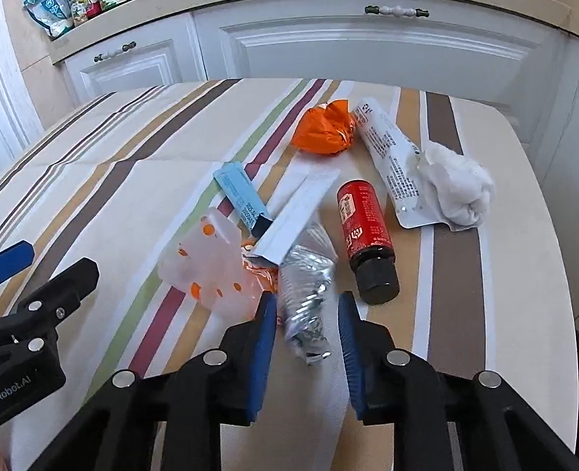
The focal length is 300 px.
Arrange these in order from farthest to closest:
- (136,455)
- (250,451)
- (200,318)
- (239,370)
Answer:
1. (200,318)
2. (250,451)
3. (239,370)
4. (136,455)

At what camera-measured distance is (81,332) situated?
0.15 meters

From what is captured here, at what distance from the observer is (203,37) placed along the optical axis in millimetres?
498

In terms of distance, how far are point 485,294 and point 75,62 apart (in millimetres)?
864

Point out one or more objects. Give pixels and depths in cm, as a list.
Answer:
- white tissue wad (457,188): 14.8 cm
- striped tablecloth (150,183): 23.7 cm
- crumpled silver foil wrapper (307,296): 13.2 cm
- orange wrapper (324,129): 20.5 cm
- white tube (390,159): 18.5 cm
- red-labelled dark bottle (366,232): 14.7 cm

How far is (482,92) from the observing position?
0.50 meters

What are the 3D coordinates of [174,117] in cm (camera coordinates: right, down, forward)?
(-14.2, -14.2, 33.1)

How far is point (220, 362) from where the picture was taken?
76 mm

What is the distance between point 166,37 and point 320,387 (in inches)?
25.56

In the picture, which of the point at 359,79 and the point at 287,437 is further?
the point at 359,79

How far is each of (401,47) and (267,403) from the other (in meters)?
0.59

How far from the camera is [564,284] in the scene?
0.12 meters

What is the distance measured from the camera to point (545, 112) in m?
0.48

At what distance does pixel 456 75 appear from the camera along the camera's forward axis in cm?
48.5

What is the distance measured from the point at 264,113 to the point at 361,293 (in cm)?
23.2

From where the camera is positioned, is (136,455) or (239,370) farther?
(239,370)

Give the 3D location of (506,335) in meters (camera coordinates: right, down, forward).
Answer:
(0.106, 0.051, 0.117)

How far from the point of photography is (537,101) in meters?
0.47
